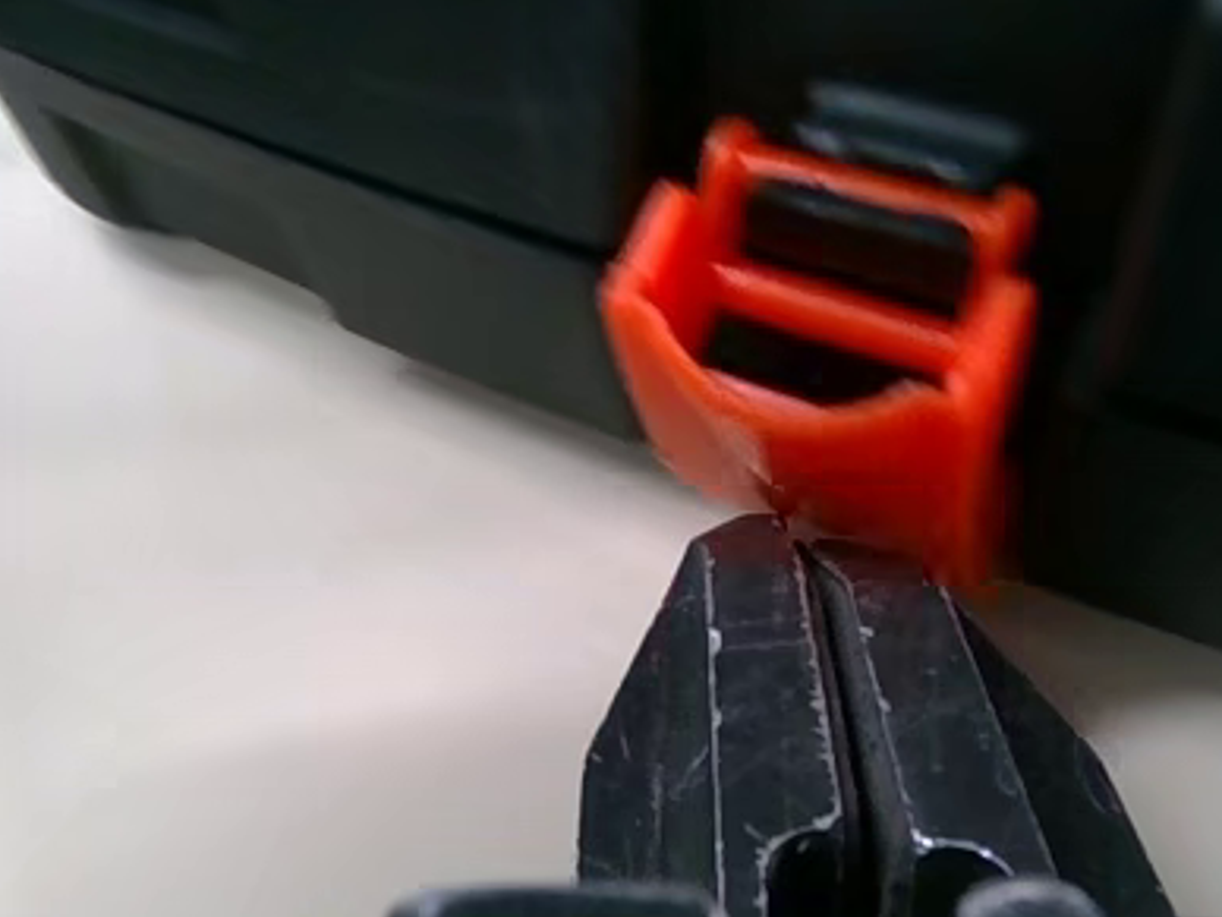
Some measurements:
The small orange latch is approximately 1.1 in in width.
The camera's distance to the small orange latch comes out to 3.1 in.
